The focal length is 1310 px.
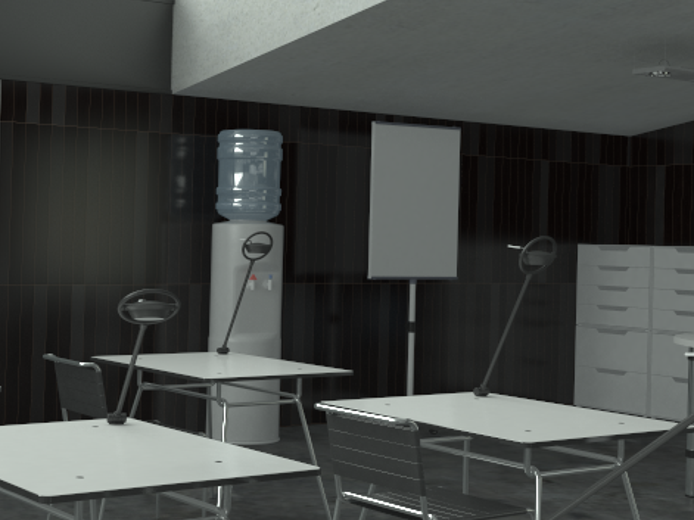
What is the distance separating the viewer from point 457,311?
8.96 meters

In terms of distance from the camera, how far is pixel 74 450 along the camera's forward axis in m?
3.09

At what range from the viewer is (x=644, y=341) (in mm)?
9180

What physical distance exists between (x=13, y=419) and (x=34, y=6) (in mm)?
2237

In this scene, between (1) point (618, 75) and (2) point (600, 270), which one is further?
(2) point (600, 270)

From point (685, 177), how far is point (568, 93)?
171 centimetres

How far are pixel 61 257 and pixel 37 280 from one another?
0.19 meters

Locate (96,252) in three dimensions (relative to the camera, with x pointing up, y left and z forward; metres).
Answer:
(0.04, 1.40, 7.20)

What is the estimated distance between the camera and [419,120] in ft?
28.5

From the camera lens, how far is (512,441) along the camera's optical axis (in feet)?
11.5

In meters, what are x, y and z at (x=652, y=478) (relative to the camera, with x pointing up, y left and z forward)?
(-1.09, -1.52, 6.80)

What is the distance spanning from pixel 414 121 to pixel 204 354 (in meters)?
3.43

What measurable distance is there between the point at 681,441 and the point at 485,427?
15.4 feet

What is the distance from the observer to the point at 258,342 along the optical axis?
7.34 m

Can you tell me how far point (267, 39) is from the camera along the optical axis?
6.76 metres

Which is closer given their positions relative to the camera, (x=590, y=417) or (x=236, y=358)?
(x=590, y=417)

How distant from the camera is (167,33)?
24.5 feet

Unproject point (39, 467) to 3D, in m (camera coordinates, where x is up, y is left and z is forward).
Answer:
(-0.46, 0.68, 2.85)

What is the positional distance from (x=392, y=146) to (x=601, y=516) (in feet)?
9.79

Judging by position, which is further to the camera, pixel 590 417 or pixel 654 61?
pixel 654 61

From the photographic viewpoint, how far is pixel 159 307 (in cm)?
307

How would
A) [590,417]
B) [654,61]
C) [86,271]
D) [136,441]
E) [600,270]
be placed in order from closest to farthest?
[136,441]
[590,417]
[86,271]
[654,61]
[600,270]

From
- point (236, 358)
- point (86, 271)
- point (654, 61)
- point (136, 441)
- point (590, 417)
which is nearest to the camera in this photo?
point (136, 441)
